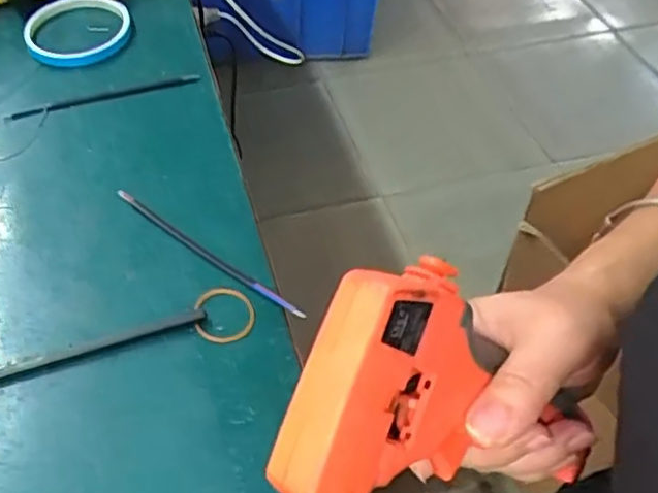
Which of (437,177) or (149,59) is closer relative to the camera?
(149,59)

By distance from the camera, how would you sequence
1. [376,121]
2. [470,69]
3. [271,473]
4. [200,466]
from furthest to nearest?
[470,69]
[376,121]
[200,466]
[271,473]

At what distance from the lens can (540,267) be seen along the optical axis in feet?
3.102

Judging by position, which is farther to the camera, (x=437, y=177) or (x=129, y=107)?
(x=437, y=177)

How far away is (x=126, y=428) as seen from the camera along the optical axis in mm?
325

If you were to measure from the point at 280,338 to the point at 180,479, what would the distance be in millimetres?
87

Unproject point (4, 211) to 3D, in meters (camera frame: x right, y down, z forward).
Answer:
(-0.198, -0.021, 0.384)

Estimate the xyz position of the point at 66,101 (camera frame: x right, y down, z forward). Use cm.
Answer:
(-18.4, -10.2, 44.4)

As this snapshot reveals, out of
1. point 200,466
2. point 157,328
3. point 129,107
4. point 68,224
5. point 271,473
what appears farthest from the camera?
point 129,107

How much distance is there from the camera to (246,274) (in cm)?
37.9

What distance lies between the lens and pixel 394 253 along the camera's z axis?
142.3cm

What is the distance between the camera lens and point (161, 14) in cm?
51.7

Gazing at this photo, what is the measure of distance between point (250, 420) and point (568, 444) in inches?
5.57

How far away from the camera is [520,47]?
175.7 centimetres

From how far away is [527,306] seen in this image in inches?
11.25

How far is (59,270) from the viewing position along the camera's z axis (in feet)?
1.217

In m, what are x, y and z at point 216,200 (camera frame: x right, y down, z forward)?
(-0.070, -0.029, 0.406)

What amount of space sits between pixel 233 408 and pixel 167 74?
0.255 metres

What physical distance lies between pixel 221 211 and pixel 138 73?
0.467 ft

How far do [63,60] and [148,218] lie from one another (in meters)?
0.162

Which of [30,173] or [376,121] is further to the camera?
[376,121]

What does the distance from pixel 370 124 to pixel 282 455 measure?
1.288 meters

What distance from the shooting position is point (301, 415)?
23.2cm
